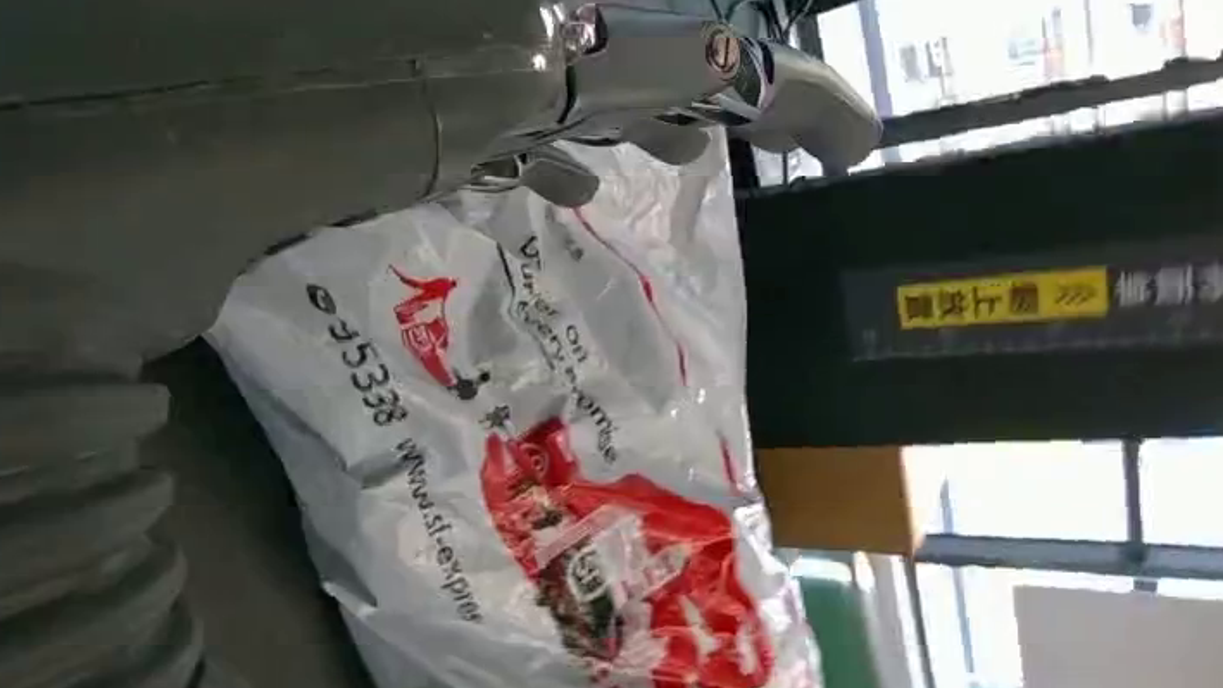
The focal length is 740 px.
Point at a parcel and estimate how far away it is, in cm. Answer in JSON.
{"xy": [549, 497], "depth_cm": 18.0}
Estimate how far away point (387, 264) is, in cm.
15.0
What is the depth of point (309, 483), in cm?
15.3
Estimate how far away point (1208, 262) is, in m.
0.273
